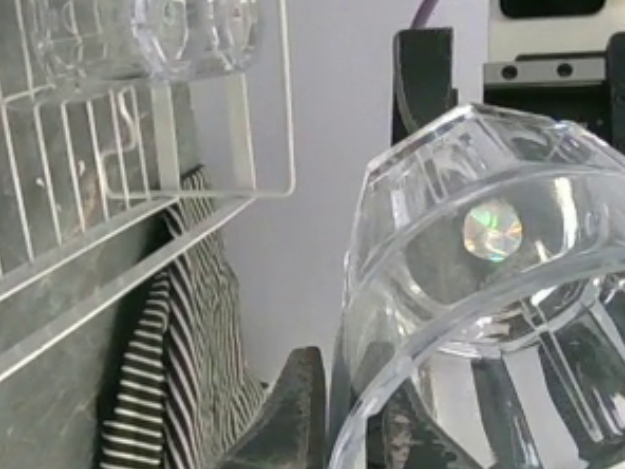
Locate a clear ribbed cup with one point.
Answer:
(602, 315)

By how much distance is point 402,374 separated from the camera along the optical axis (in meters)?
0.122

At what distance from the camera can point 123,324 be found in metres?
0.611

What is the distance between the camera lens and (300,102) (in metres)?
0.763

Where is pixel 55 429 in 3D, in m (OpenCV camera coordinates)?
(-0.163, 0.124, 0.531)

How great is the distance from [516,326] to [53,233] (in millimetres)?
428

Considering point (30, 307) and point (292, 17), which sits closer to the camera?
point (30, 307)

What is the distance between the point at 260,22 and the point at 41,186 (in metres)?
0.169

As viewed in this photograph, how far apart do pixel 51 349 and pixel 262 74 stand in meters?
0.339

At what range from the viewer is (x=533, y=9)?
0.316 m

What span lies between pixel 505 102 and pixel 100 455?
400 millimetres

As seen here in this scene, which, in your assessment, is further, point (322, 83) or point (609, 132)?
point (322, 83)

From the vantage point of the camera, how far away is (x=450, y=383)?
15.9 centimetres

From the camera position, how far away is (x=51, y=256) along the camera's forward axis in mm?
519

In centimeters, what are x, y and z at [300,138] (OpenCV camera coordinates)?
(-1.0, -9.0, 77.7)

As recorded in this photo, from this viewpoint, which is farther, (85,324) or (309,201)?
(309,201)

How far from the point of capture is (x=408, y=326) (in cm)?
12.2

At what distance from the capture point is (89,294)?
1.872ft

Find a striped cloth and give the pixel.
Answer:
(169, 379)
